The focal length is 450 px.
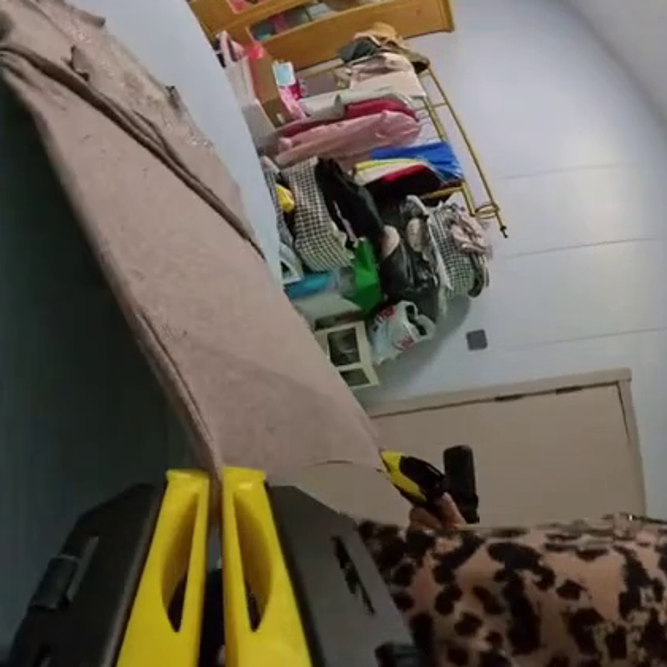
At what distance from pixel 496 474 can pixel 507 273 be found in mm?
1150

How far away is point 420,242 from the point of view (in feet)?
7.669

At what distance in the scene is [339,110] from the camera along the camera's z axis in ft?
8.592

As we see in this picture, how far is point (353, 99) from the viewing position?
2.550 m

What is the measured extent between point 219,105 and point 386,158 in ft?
6.090

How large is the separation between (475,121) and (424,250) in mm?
1347

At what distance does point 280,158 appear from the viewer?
8.792ft

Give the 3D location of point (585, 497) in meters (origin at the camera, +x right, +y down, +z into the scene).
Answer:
(1.370, 0.735, 2.133)

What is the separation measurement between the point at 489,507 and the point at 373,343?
105.8 cm

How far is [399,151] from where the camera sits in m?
2.608

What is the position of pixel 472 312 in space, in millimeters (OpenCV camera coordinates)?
(812, -153, 2684)

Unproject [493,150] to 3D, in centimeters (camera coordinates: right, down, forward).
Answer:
(107.3, -123.5, 291.5)

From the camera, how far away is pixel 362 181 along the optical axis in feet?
7.755

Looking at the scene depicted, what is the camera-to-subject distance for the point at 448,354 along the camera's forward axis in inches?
104.49

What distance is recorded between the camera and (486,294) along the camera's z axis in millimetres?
2691

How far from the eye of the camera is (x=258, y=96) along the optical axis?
263.2 centimetres

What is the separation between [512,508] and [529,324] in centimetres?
103.1
